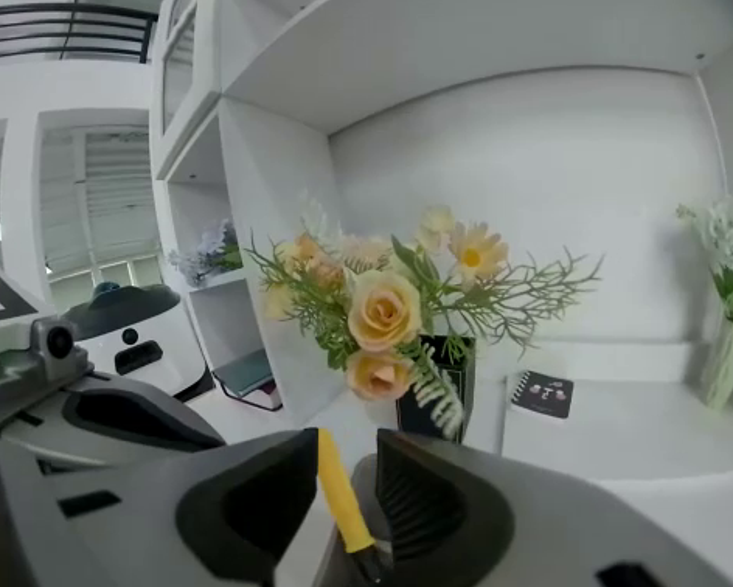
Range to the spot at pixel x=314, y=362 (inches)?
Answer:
Estimated at 14.7 inches.
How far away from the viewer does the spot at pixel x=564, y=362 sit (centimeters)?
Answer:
Maybe 31.1 centimeters.
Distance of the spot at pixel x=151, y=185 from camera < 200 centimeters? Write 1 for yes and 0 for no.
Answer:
0
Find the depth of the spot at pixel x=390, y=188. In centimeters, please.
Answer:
Its depth is about 42.0 centimeters.
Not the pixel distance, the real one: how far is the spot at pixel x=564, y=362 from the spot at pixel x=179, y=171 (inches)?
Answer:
It comes to 30.7 inches.
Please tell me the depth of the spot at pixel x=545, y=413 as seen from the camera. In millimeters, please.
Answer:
It's 246 millimeters away.
